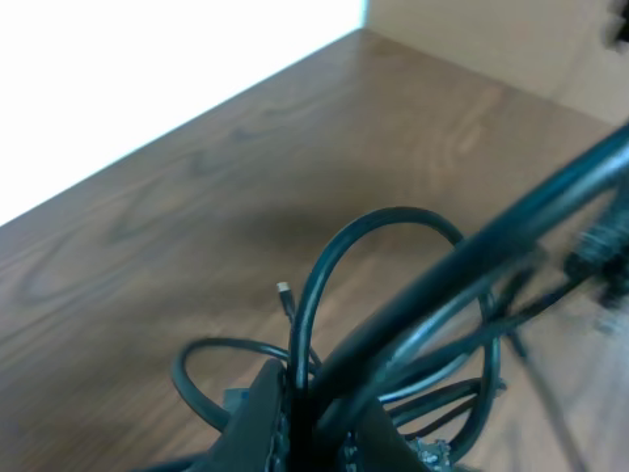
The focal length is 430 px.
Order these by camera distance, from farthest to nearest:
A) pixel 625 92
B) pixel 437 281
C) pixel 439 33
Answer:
pixel 439 33 > pixel 625 92 > pixel 437 281

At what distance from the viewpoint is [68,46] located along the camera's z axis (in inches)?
16.79

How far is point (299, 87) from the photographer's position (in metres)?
0.715

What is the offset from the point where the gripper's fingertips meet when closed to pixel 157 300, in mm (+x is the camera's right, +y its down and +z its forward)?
(-152, 30, 320)

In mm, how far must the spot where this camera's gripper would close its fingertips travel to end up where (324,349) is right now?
311

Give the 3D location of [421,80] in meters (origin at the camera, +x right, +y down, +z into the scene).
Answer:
(0.195, -0.283, 0.775)

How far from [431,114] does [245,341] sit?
1.634 feet

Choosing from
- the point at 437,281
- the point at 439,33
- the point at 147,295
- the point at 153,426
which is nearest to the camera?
the point at 437,281

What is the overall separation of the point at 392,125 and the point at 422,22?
0.984ft

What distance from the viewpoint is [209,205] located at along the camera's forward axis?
0.510 m

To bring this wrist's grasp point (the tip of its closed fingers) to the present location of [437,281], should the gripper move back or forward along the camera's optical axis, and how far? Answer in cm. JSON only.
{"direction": "back", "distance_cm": 2.6}

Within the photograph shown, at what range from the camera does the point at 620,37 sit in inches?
5.65

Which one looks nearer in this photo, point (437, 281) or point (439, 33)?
point (437, 281)

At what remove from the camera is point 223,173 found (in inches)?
21.67

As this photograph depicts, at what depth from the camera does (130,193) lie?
1.672 feet

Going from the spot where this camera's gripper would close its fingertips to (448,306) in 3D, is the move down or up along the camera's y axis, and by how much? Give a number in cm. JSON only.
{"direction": "up", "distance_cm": 2.2}

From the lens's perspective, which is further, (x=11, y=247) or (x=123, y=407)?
(x=11, y=247)

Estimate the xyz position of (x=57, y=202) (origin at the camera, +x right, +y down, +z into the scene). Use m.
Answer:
(-0.297, -0.039, 0.487)

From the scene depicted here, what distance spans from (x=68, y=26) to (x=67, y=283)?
0.834 ft

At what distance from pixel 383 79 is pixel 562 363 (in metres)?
0.550

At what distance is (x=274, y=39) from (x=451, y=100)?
318 mm

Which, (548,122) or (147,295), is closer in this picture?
(147,295)

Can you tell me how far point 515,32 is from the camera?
74.0 cm

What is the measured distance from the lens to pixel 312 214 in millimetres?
517

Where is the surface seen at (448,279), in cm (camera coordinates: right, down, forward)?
(2.1, 0.7, 6.8)

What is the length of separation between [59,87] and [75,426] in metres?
0.332

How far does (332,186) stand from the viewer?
55.4 cm
